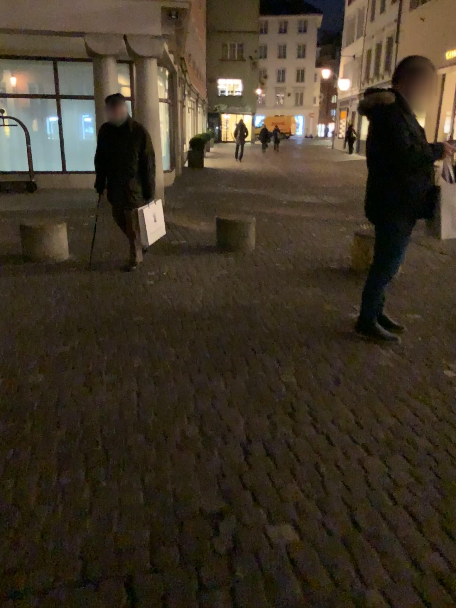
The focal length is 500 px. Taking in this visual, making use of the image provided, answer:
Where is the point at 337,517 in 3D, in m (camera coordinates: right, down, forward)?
(0.39, 0.79, 1.79)

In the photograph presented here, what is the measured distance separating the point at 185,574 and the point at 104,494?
1.67ft

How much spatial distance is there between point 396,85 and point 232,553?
2786 mm

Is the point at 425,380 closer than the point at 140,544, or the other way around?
the point at 140,544

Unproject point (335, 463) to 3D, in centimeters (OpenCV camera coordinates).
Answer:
(45, 70, 210)

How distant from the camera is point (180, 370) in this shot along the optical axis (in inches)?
115

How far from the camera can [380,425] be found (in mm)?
2389

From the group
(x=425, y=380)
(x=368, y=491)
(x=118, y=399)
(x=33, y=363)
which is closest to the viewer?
(x=368, y=491)

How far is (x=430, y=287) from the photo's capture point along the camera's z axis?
179 inches

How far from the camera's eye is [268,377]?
2.85 m

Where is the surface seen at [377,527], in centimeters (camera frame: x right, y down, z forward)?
(52, 80, 174)

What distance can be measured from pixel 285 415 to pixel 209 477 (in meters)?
0.59

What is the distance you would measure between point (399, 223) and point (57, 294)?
2.88 m

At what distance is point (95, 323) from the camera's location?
3691mm

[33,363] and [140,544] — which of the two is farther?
[33,363]

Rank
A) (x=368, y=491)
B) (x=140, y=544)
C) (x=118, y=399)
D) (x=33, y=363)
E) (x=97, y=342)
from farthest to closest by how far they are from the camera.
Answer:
1. (x=97, y=342)
2. (x=33, y=363)
3. (x=118, y=399)
4. (x=368, y=491)
5. (x=140, y=544)

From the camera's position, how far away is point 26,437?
7.41 ft

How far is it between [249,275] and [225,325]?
4.61 feet

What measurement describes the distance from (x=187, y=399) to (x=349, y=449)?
2.81 feet

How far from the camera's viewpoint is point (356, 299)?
4.31 metres

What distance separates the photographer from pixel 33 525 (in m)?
1.75

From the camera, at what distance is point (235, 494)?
1902 millimetres

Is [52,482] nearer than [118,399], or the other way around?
[52,482]
